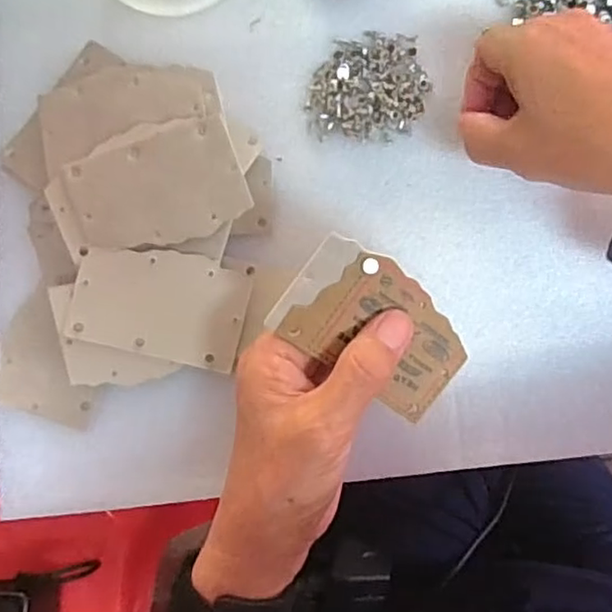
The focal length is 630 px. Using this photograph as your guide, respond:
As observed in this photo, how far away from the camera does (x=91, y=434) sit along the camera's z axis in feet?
1.16

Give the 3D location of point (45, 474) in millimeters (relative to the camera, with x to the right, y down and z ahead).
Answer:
(-132, 90, 354)

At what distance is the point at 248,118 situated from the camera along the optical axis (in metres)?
0.37

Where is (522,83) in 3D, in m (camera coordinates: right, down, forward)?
(0.097, -0.098, 0.269)

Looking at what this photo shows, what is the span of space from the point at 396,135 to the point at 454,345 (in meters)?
0.14

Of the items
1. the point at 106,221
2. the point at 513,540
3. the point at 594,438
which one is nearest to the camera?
the point at 594,438

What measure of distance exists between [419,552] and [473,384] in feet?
0.48

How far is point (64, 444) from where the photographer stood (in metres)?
0.35

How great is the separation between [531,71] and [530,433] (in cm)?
17.9

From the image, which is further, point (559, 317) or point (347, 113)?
point (347, 113)

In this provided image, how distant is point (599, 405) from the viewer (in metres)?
0.31

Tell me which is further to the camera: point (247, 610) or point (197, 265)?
point (197, 265)

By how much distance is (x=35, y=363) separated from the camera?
0.35m

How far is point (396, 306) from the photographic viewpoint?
279 mm

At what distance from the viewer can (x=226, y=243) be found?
34.8cm

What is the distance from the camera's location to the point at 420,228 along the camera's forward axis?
34.5 centimetres

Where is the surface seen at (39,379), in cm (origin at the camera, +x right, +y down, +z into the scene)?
(-13.4, 4.0, 35.5)

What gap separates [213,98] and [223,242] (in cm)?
8.0

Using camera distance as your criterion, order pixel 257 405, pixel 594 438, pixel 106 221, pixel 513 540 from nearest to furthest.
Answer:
pixel 257 405
pixel 594 438
pixel 106 221
pixel 513 540

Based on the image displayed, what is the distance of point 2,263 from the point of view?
38.0cm

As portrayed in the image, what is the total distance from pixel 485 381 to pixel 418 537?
0.15 metres

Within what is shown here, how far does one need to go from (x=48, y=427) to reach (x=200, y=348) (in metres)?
0.09

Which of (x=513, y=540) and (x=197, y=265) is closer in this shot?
(x=197, y=265)
